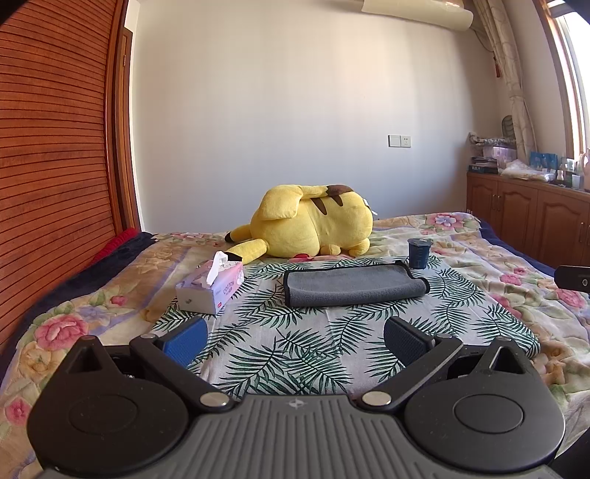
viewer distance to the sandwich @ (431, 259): sandwich not visible
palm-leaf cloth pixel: (295, 346)
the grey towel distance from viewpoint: 55.0 cm
